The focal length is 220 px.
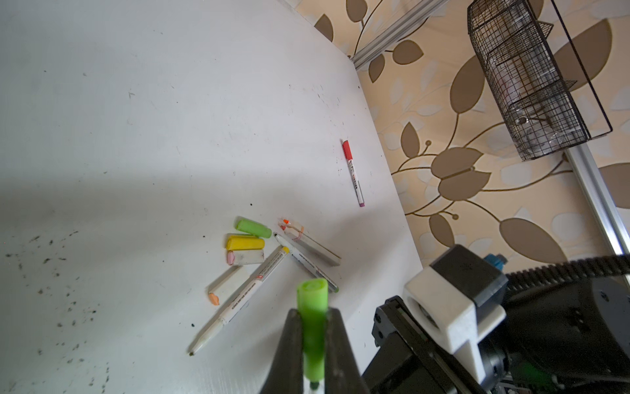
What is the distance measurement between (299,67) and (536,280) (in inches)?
18.21

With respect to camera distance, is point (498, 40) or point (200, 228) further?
point (498, 40)

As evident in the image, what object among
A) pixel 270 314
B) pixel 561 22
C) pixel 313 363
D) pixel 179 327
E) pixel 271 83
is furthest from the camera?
pixel 561 22

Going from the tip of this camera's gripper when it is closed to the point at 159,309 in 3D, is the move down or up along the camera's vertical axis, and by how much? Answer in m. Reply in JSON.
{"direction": "down", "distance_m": 0.029}

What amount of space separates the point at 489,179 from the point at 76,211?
2.665 ft

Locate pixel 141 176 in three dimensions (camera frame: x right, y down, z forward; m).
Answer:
(-0.143, -0.016, 0.181)

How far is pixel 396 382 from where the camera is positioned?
0.158 metres

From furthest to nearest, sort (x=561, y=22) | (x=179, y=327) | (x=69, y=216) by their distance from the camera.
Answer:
(x=561, y=22)
(x=179, y=327)
(x=69, y=216)

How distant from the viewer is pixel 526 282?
0.178 m

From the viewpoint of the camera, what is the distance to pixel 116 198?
0.165 meters

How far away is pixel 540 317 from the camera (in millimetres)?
158

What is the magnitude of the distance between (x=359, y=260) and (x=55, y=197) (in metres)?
0.381

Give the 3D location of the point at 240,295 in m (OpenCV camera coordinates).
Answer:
(-0.071, 0.088, 0.209)

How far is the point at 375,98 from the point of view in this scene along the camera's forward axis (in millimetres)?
797

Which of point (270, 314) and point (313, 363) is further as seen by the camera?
point (270, 314)

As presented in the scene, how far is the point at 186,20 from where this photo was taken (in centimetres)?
26.3

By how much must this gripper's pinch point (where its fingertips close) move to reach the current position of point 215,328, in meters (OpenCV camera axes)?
(-0.082, 0.053, 0.090)

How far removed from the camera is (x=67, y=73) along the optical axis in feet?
0.538

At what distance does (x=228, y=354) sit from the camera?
192mm

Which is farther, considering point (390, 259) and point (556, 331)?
point (390, 259)

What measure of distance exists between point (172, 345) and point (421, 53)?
87.8cm

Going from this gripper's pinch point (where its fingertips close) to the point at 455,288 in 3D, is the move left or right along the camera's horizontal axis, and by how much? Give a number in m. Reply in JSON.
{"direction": "right", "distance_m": 0.078}

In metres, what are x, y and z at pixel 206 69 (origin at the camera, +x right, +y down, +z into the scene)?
(-0.130, -0.144, 0.265)

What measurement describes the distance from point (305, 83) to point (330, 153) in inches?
5.70

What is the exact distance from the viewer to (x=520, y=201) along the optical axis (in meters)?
0.587

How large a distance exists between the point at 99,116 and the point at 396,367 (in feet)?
0.938

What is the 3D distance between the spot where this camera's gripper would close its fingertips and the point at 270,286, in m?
0.165
